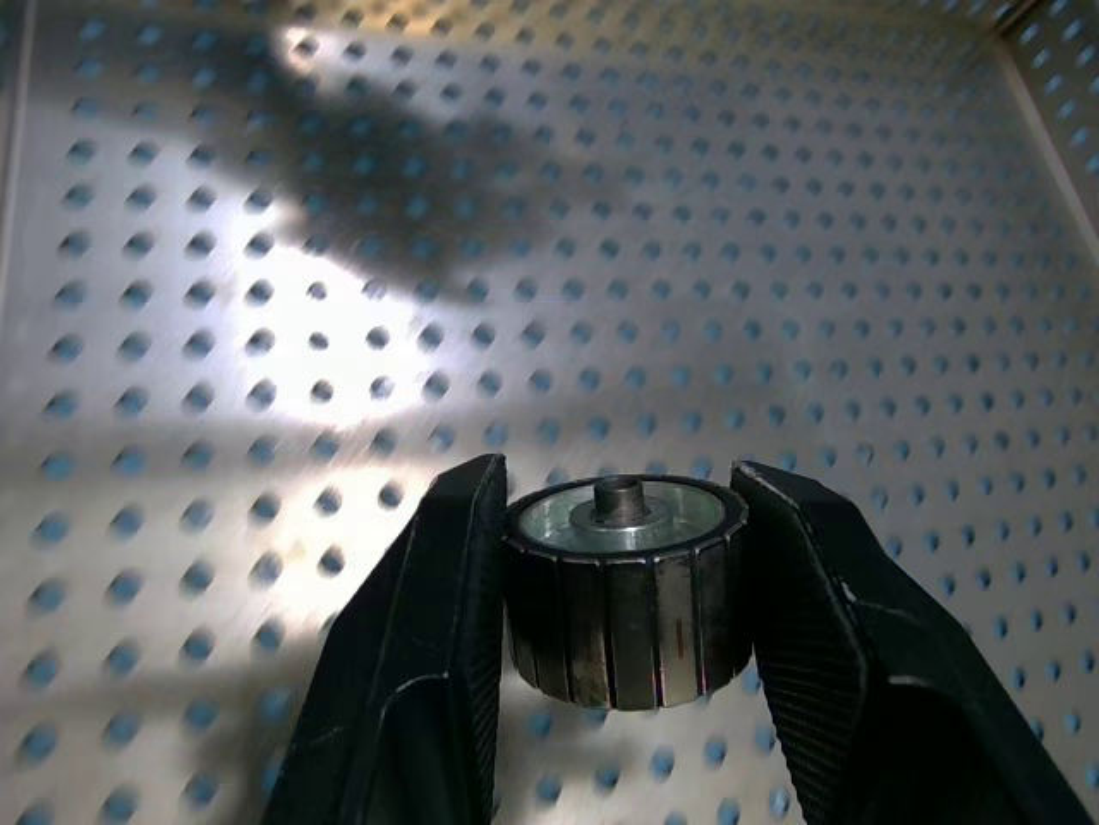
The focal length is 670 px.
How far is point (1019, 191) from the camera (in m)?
0.286
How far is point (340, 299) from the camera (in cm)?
18.8
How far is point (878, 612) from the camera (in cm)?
6.3
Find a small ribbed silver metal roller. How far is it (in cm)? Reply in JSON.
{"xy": [622, 590], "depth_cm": 7.5}
